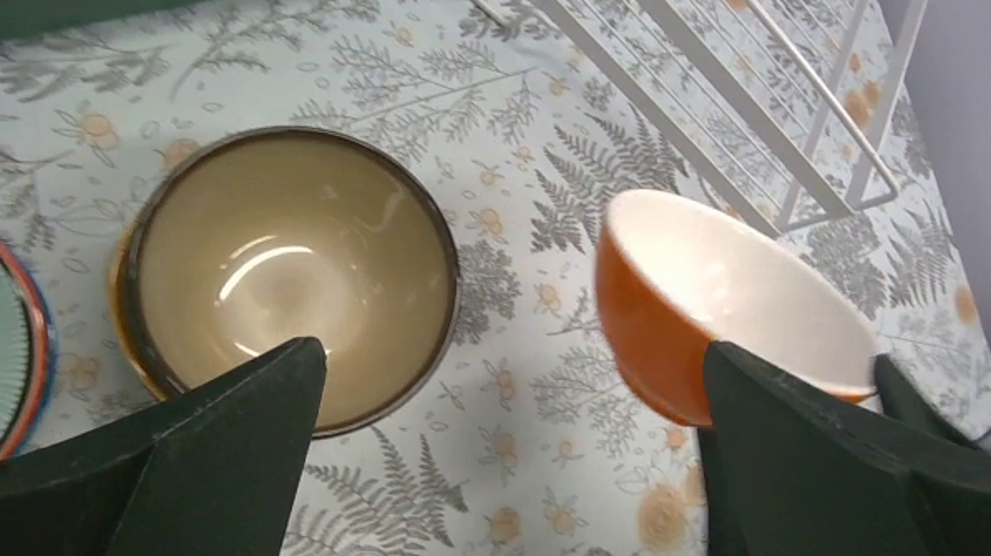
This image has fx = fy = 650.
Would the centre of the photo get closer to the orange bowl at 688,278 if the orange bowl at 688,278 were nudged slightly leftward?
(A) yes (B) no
A
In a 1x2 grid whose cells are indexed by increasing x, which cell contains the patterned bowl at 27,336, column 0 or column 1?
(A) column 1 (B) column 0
B
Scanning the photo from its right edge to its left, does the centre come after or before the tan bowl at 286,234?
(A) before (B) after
A
